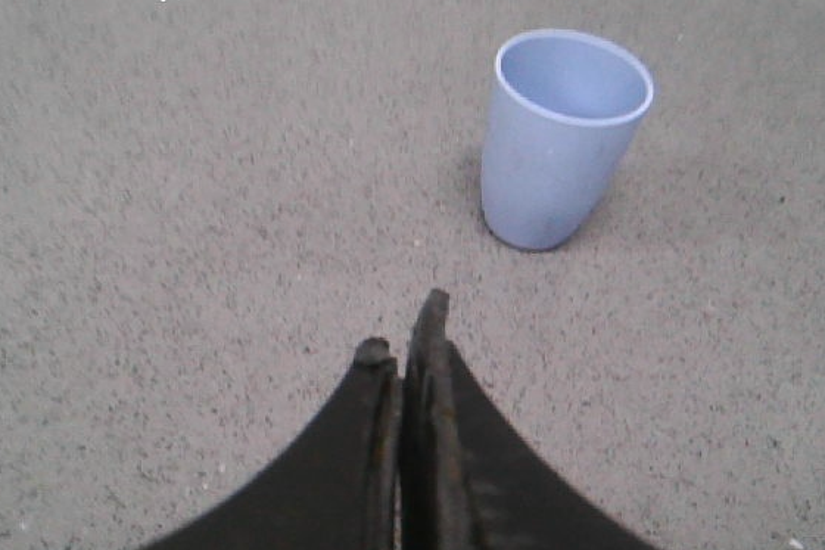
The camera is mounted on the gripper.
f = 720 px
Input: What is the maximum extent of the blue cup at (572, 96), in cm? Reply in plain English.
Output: Measured end to end, the blue cup at (572, 96) is approximately 11.7 cm.
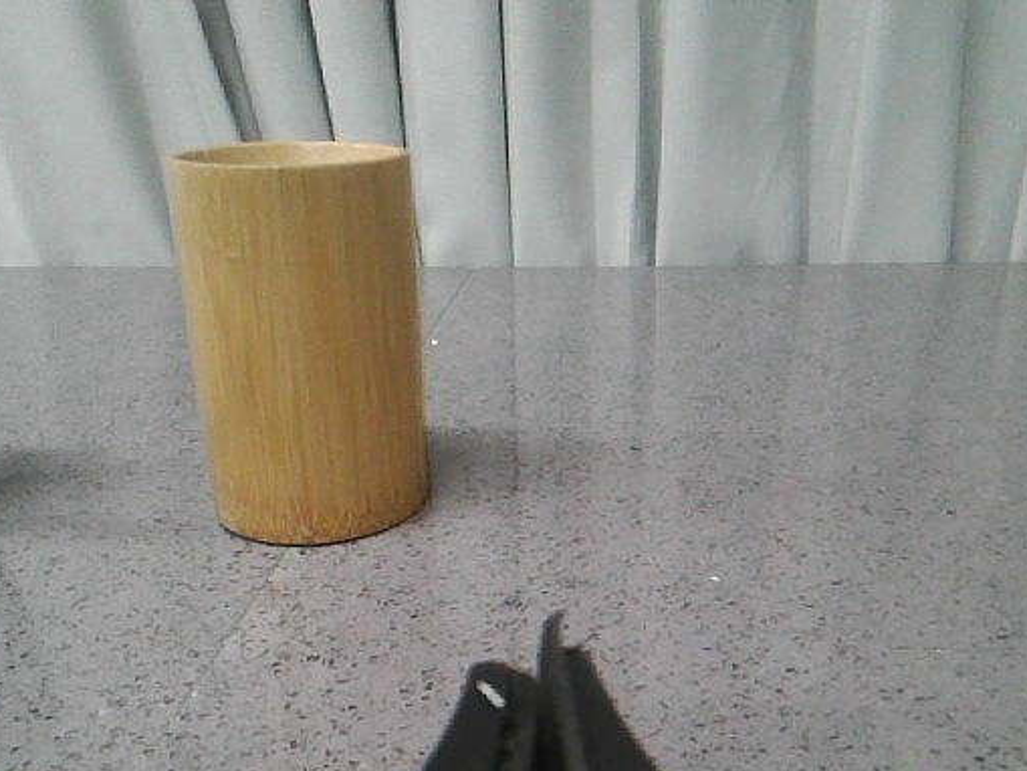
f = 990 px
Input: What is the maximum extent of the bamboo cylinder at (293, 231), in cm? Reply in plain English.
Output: Measured end to end, the bamboo cylinder at (293, 231) is approximately 14.9 cm.
